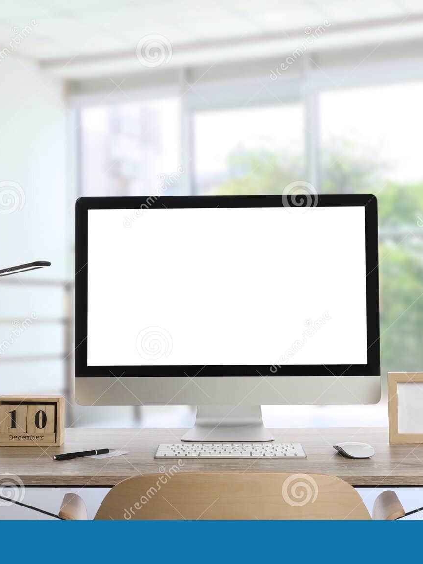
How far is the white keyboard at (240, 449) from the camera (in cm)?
126.6
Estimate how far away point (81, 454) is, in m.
1.255
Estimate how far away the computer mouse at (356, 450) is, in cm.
124.8
